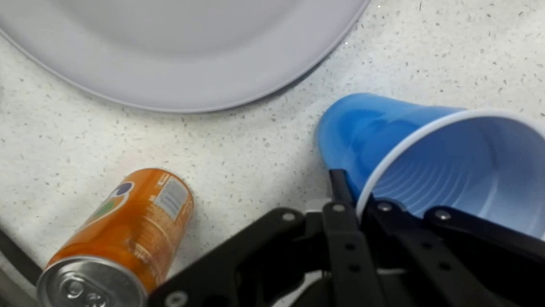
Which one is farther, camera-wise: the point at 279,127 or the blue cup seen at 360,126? The point at 279,127
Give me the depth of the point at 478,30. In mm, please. 225mm
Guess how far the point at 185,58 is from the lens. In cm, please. 22.7cm
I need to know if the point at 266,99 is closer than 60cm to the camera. Yes
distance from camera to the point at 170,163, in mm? 258mm
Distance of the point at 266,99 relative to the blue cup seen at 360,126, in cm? 8.5cm
